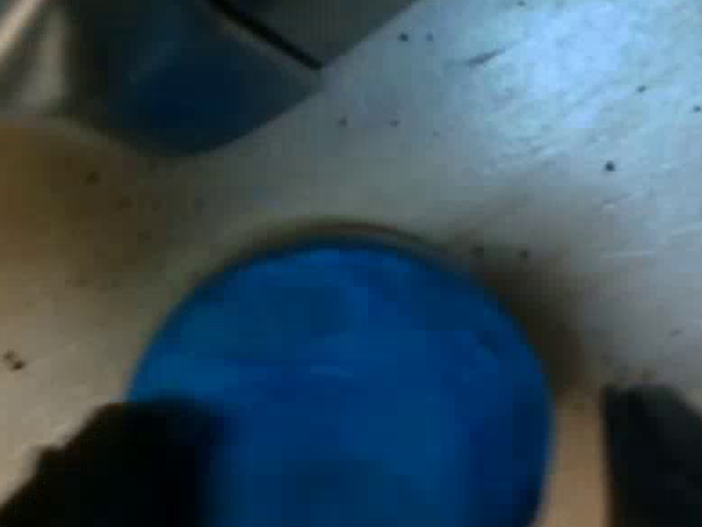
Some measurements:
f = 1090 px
Looking through the camera, the blue tamper at pixel column 358, row 361 is about 10.9 cm away.
Along the camera's viewing axis, the point at column 107, row 334 is 12.9 cm out.
In the real scene, the point at column 612, row 231 and the blue tamper at pixel column 358, row 361 are separated by 3.7 cm, point to point.
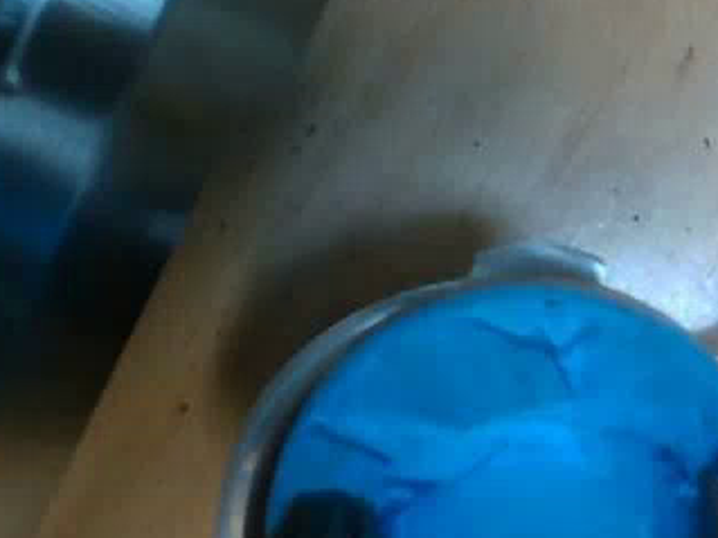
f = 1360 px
Looking through the camera, the point at column 37, row 133 is about 13.0 cm away.
Along the camera's viewing axis, the tamper at pixel column 518, row 399 is 11.7 cm out.
In the real scene, the point at column 678, row 440 and the tamper at pixel column 518, row 399 are separated by 1.5 cm, point to point.
